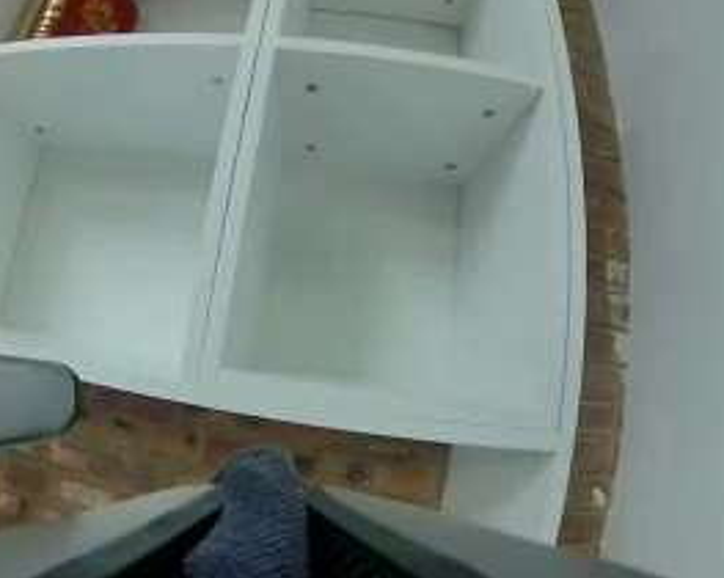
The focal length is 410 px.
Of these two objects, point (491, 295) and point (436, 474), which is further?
point (436, 474)

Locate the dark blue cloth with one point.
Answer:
(257, 560)

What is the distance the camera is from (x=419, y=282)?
1.889 feet

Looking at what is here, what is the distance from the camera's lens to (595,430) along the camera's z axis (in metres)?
0.638

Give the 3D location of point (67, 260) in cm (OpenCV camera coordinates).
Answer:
(-43.0, -4.4, 51.5)

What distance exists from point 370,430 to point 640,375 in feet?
1.830

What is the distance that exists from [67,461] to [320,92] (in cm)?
64.7

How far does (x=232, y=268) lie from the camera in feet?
1.006

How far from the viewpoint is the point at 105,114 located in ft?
1.473

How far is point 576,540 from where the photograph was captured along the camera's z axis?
23.88 inches

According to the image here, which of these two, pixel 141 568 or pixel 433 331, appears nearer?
pixel 141 568

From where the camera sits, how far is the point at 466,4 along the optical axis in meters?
0.595

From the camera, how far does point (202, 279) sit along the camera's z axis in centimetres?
30.3

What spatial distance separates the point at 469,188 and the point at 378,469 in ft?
1.365

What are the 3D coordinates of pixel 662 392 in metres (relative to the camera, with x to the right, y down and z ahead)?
(0.460, 0.153, 0.577)

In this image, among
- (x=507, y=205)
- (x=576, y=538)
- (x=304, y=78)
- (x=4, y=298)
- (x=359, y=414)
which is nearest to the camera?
(x=359, y=414)

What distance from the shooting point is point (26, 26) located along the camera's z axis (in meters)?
0.400

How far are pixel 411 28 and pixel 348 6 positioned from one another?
11.2cm
